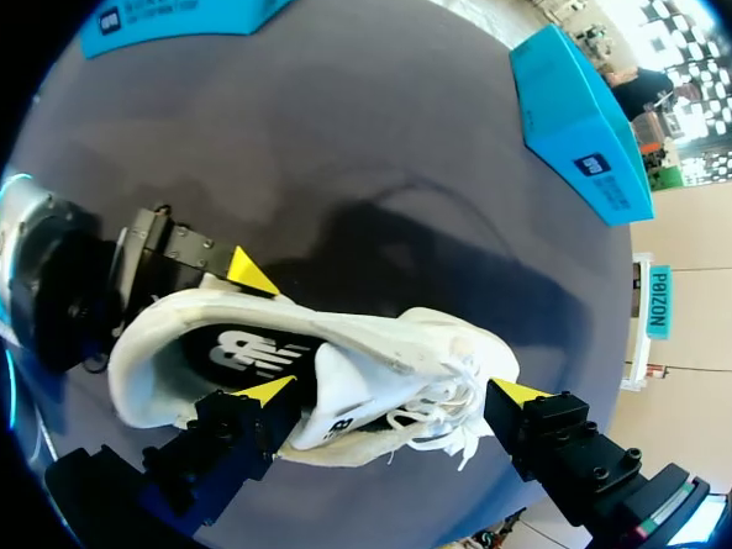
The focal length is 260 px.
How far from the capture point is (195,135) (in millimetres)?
169

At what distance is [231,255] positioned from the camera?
14.0 centimetres

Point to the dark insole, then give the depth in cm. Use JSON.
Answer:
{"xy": [240, 348], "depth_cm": 13.7}

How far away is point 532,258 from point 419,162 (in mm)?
192

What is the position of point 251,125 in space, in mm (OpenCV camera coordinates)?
(-105, -132, 187)

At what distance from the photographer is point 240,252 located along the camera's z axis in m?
0.143

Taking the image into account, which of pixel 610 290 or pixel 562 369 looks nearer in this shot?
pixel 562 369

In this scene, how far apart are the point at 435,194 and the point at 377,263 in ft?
0.307

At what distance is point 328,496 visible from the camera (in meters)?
0.183

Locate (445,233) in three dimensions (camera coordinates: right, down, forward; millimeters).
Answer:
(75, -40, 240)

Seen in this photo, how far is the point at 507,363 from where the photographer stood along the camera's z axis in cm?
18.9

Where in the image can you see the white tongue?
[345, 396]

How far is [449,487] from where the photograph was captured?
0.748ft

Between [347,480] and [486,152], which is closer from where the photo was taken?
[347,480]

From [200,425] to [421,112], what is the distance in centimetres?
31.3

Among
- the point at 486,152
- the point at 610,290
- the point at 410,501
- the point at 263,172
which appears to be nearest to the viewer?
the point at 263,172

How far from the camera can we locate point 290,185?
197mm

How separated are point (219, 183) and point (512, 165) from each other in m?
0.339

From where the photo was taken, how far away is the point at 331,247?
20.5cm
